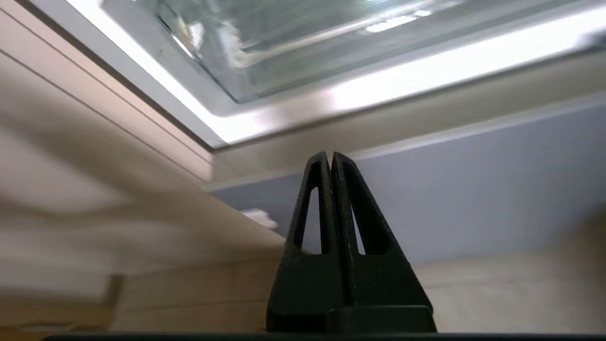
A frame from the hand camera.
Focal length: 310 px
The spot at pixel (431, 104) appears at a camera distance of 38.5 centimeters.
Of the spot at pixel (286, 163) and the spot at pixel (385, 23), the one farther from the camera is the spot at pixel (286, 163).
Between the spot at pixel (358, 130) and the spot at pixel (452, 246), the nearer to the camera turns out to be the spot at pixel (358, 130).
